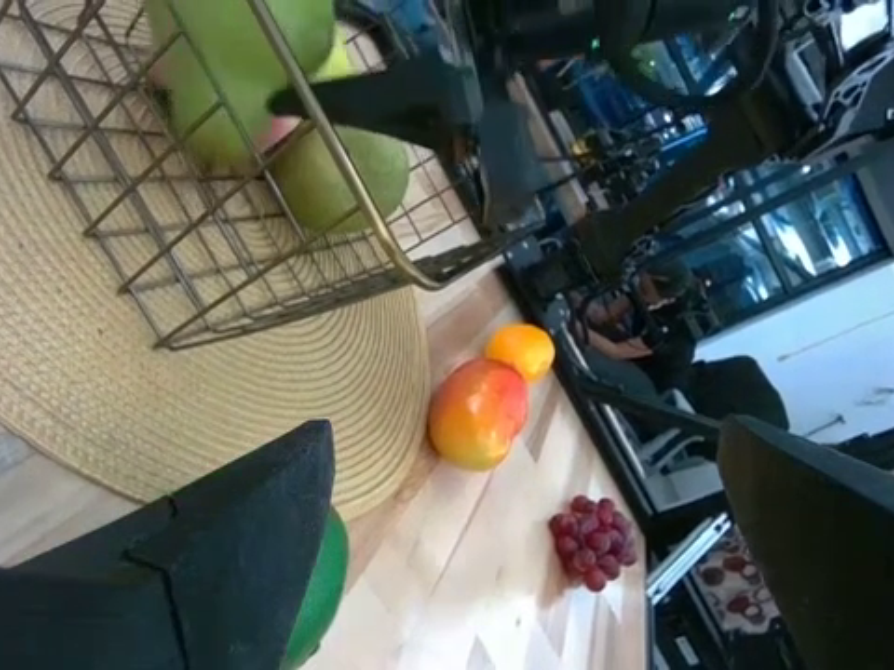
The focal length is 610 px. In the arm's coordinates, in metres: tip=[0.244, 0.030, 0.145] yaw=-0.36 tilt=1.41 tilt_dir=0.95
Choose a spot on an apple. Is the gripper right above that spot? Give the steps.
Apple: pixel (479, 399)
Going straight down, the gripper lands at: (6, 658)
Gap right in the image: about 0.162 m
Gap up in the image: about 0.219 m
Image right, in the arm's axes = (cos(yaw), sin(yaw)) = (cos(-0.36), sin(-0.36)) = (0.936, -0.352)
Image up, in the arm's axes = (-sin(yaw), cos(yaw)) = (0.352, 0.936)
Move = gap right * image right + gap up * image up = 0.162 * (0.936, -0.352) + 0.219 * (0.352, 0.936) = (0.229, 0.148) m
New position = tip + move = (0.244, 0.030) + (0.229, 0.148) = (0.473, 0.178) m
Distance to move = sqrt(0.229^2 + 0.148^2) = 0.273 m
Lined up (within 0.02 m)? 0.273 >= 0.02, so no
